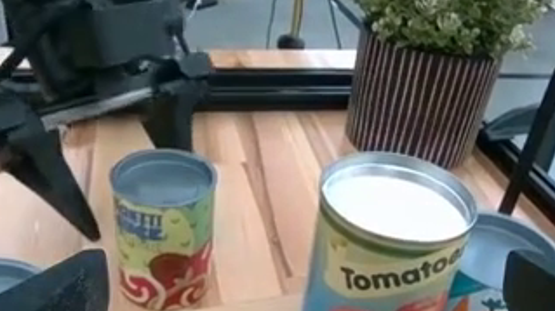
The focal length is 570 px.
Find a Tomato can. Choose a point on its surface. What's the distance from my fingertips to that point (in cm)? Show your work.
Where the fingertips would meet: pixel (317, 270), depth ≈ 10.9 cm
Tomato can: pixel (395, 219), depth ≈ 23.2 cm
Ahead = object depth − fingertip depth = 23.2 − 10.9 = 12.3 cm
Right of the fingertips ≈ 4.4 cm
Down from the fingertips ≈ 0.0 cm
Total distance = √(ahead² + right² + down²) = √(12.3² + 4.4² + 0.0²) = 13.1 cm
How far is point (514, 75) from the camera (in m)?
2.808
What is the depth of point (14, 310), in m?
0.076
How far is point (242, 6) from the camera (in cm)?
333.2
